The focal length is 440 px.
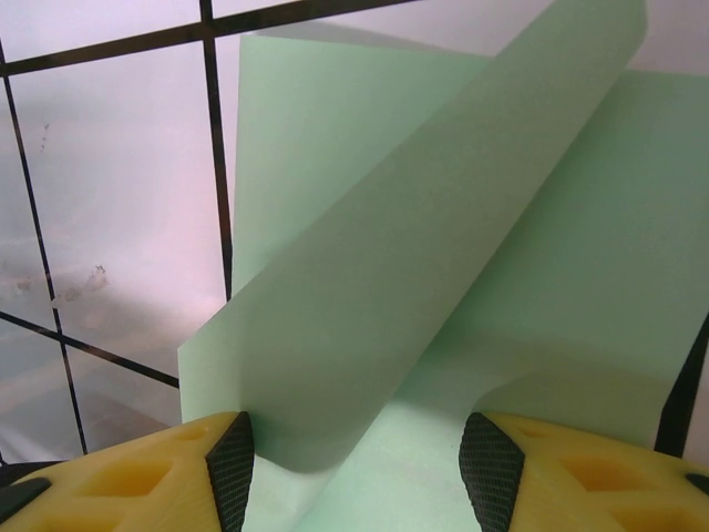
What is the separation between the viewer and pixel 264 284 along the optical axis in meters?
0.104

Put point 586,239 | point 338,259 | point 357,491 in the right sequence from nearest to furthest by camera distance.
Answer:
point 586,239 → point 338,259 → point 357,491

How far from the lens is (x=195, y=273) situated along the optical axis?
124mm

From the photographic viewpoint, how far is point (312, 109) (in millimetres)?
92

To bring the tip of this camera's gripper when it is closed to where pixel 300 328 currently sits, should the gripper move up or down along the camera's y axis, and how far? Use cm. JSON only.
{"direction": "up", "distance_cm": 2.2}

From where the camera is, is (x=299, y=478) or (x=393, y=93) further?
(x=299, y=478)

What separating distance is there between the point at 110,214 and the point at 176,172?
3.7 cm

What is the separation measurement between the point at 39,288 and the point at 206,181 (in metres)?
0.114

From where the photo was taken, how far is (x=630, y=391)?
0.243 feet

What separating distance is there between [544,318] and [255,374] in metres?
0.064

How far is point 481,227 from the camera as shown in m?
0.078

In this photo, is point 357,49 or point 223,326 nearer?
point 357,49

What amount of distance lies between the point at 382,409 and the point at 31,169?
0.151m

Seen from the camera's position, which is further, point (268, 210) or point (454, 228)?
point (268, 210)

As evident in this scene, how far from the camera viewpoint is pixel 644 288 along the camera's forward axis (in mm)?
69

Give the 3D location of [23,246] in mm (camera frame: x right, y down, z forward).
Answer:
(-133, -10, 174)

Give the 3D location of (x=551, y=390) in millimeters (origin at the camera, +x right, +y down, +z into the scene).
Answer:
(37, 22, 81)

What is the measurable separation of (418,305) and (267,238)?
4.2cm

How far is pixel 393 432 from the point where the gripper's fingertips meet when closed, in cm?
1.2

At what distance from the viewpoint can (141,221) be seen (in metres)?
0.131

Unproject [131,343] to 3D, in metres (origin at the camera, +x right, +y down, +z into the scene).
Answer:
(-0.077, 0.025, 0.150)

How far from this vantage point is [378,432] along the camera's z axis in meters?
0.104

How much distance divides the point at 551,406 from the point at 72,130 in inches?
6.09

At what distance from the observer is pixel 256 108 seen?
9.9 cm

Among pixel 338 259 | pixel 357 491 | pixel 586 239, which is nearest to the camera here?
pixel 586 239

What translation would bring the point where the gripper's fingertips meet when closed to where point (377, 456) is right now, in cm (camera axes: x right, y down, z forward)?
(0.4, 1.1, 1.3)

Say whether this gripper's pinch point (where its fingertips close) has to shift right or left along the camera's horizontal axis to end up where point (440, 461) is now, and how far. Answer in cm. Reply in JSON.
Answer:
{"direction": "right", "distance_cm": 1.7}
